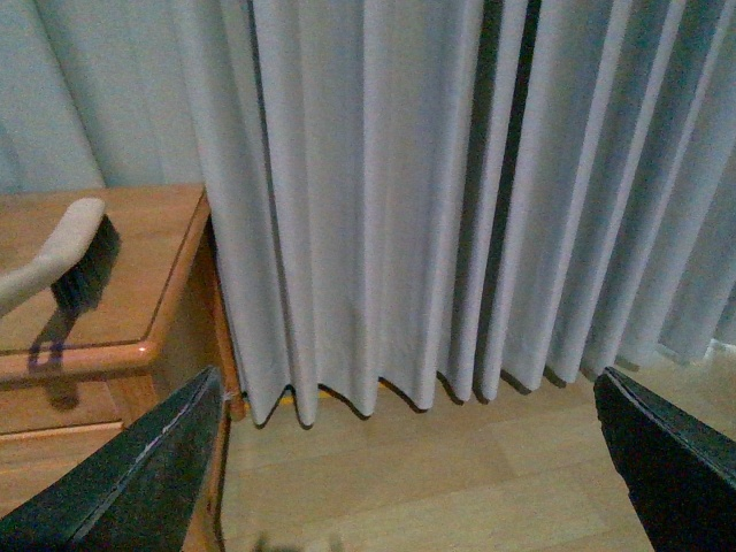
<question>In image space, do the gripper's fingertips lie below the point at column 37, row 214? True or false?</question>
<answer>True.</answer>
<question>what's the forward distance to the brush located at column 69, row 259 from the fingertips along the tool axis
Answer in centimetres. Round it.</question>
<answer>Still 28cm.</answer>
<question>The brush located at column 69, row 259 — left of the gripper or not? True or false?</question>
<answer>true</answer>
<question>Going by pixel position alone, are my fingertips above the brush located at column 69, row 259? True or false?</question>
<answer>False.</answer>
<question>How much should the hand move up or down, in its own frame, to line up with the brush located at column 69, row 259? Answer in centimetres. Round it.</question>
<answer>Move 12cm down.</answer>
